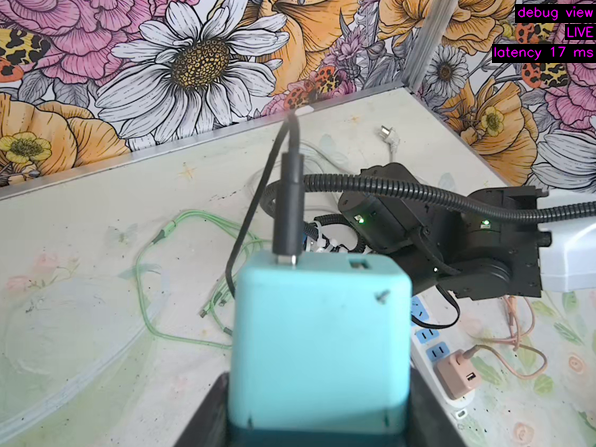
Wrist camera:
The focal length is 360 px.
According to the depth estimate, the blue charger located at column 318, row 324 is 8.0 centimeters from the camera.
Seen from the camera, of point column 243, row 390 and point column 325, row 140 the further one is point column 325, row 140.
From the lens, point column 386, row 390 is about 8.1 centimeters away.
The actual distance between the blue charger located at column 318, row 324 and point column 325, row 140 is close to 67.7 centimeters.
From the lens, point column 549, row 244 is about 26.4 centimeters away.
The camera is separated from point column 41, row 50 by 47.1 centimeters.
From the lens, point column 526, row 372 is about 52.0 centimeters away.
